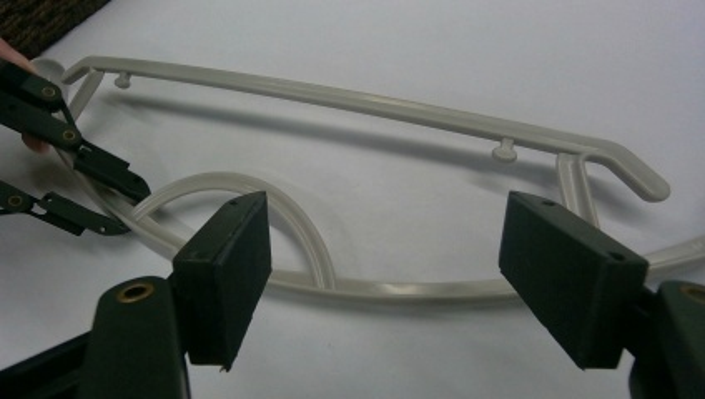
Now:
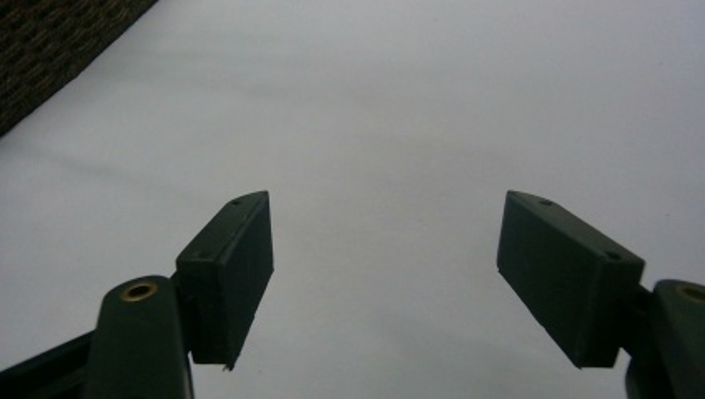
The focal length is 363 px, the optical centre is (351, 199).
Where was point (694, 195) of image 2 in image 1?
out of view
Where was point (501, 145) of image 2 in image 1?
[636, 132]
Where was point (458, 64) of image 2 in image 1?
[586, 23]
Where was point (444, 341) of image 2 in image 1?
[550, 356]
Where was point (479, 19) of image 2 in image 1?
out of view
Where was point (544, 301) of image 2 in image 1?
on the gripper
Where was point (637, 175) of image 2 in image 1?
out of view
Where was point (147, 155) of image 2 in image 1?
[207, 87]
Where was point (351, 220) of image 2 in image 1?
[443, 196]
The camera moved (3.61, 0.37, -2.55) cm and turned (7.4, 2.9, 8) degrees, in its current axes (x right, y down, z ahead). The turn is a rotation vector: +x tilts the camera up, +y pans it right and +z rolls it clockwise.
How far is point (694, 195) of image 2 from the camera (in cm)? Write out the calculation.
Match in image 1: out of view, so can't triangulate
Depth ≈ 16.7 cm
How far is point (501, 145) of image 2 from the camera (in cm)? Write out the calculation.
Match in image 1: (636, 132)
Lens distortion: small
Without the rotation = (636, 132) rotated by (-7.4, -2.9, -8) degrees = (594, 146)
Shift in x = 594 - 501 = 93 px
Pixels from centre = 594 - 351 = 243 px
Depth = (focal length × move right - pixels from centre × move ahead) / shift = (363 × 3.61 - 243 × (-2.55)) / 93 = (1310.43 - (-619.65)) / 93 = 1930.08 / 93 = 20.8 cm
